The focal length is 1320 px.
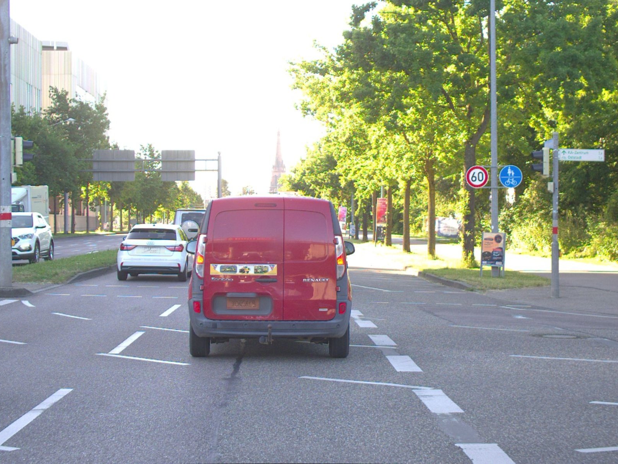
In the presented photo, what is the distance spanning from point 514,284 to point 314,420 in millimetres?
21581

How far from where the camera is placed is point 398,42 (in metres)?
39.1

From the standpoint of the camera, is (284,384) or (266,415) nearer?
(266,415)

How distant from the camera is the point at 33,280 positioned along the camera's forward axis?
29196 mm

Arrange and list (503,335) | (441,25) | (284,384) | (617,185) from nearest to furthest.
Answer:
1. (284,384)
2. (503,335)
3. (441,25)
4. (617,185)

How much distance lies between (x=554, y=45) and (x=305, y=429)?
97.7 ft

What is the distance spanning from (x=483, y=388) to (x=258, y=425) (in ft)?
9.55

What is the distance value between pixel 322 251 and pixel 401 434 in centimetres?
447

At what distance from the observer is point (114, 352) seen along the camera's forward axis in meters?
14.7

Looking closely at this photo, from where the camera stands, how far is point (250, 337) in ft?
44.1

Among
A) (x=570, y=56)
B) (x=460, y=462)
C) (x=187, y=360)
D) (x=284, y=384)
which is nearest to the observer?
(x=460, y=462)

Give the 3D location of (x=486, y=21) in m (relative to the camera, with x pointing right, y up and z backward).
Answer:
(5.50, 6.48, -41.11)

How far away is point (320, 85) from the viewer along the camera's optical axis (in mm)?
58340

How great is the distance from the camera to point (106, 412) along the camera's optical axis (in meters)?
10.1

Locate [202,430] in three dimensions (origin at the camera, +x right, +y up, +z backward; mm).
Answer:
(-753, -1387, -9335)

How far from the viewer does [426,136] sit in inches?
1711

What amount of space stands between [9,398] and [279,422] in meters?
2.64

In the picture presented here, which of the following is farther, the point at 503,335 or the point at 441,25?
the point at 441,25

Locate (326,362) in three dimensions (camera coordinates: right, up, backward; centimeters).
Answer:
(19, -137, -1401)

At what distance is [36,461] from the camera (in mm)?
8177

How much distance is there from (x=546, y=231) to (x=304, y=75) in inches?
569

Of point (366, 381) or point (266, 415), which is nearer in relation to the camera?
point (266, 415)

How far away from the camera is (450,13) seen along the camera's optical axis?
1567 inches
